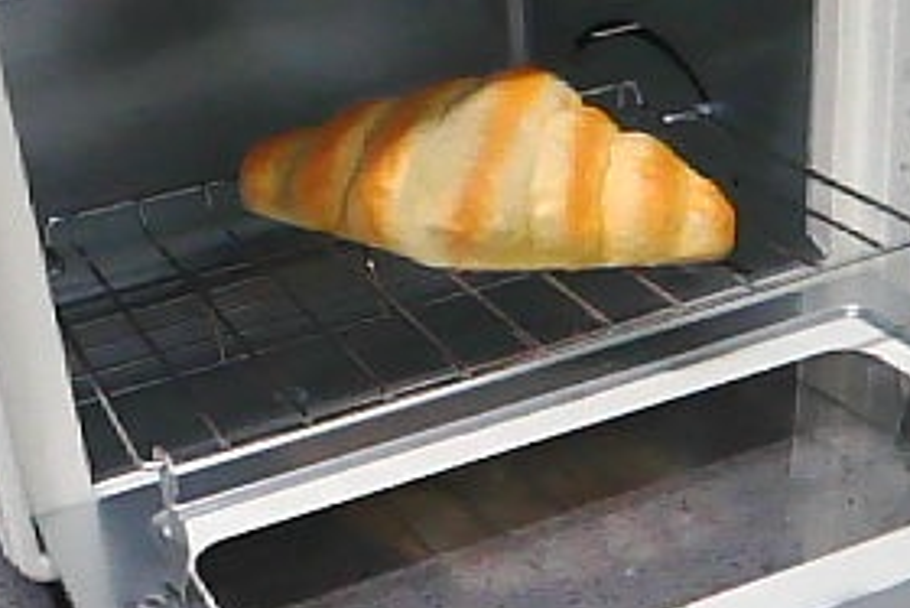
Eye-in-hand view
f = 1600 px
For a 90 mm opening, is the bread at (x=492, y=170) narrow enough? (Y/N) Y
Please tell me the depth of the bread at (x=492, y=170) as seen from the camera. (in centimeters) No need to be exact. 45 cm
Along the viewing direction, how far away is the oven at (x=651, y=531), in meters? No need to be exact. 0.48 m
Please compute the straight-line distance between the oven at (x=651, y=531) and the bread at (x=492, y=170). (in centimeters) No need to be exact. 12 cm
